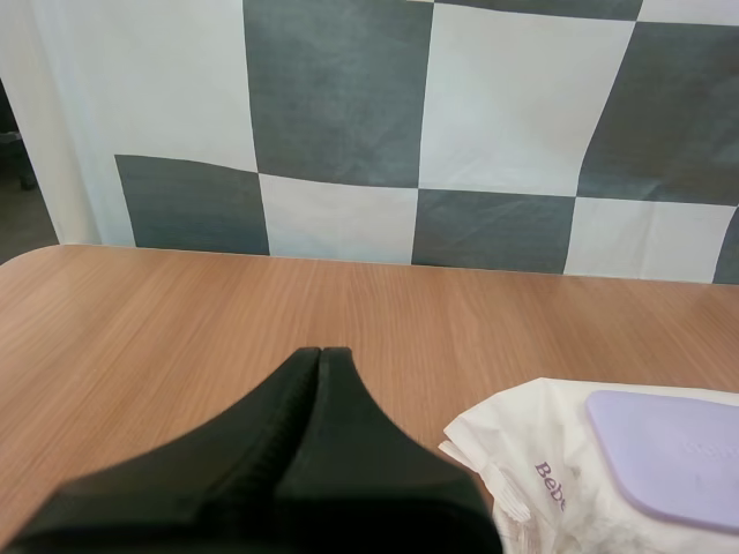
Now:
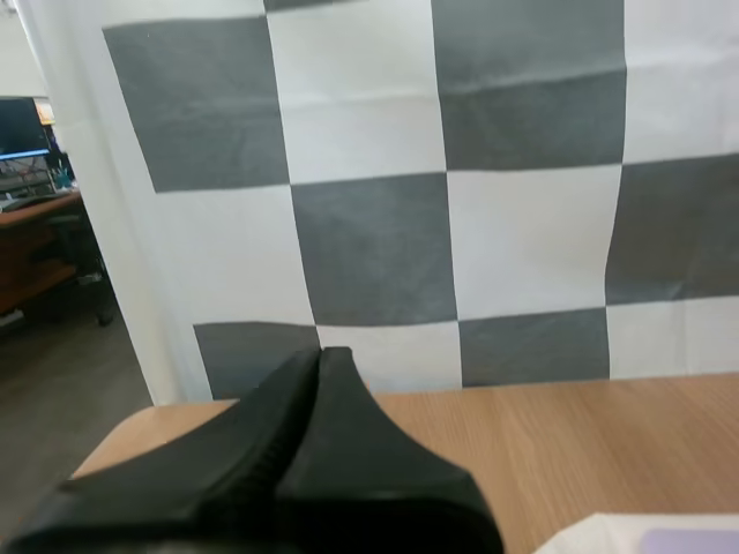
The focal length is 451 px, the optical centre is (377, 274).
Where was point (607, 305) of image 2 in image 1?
[578, 195]
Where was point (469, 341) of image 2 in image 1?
[426, 212]
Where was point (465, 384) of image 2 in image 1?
[415, 260]
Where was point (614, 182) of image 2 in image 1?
[622, 44]
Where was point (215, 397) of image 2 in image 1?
[138, 244]
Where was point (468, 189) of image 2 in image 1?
[456, 26]
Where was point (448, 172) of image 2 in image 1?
[436, 3]
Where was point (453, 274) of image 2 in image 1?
[421, 133]
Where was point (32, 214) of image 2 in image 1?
out of view
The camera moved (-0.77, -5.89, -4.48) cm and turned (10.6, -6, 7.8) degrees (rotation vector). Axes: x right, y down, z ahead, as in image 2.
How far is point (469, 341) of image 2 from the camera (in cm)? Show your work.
Same point in image 1: (426, 212)
Lens distortion: small
With the camera's turn undone = (426, 212) rotated by (-10.6, 6, -7.8) degrees = (470, 286)
Shift in y = 286 - 341 = -55 px
Pixels from centre = 286 - 274 = 12 px
Depth = (focal length * move down - pixels from centre * move ahead) / shift = (451 * (-5.89) - 12 * (-4.48)) / (-55) = (-2656.39 - (-53.76)) / (-55) = -2602.63 / (-55) = 47.3 cm
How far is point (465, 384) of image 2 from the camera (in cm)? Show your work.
Same point in image 1: (415, 260)
Lens distortion: small
With the camera's turn undone = (415, 260) rotated by (-10.6, 6, -7.8) degrees = (467, 336)
Shift in y = 336 - 384 = -48 px
Pixels from centre = 336 - 274 = 62 px
Depth = (focal length * move down - pixels from centre * move ahead) / shift = (451 * (-5.89) - 62 * (-4.48)) / (-48) = (-2656.39 - (-277.76)) / (-48) = -2378.63 / (-48) = 49.6 cm
